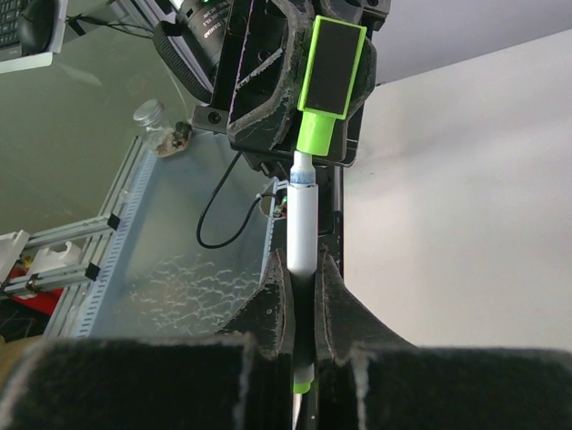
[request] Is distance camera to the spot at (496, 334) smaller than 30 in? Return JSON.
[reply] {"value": true}
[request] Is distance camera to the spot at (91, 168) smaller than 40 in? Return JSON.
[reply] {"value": false}
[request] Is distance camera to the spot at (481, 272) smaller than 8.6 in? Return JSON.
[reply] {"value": false}
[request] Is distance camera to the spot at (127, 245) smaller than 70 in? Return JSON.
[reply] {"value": true}
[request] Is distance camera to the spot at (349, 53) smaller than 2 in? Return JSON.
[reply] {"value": false}
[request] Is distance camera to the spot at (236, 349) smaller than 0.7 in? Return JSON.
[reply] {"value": false}
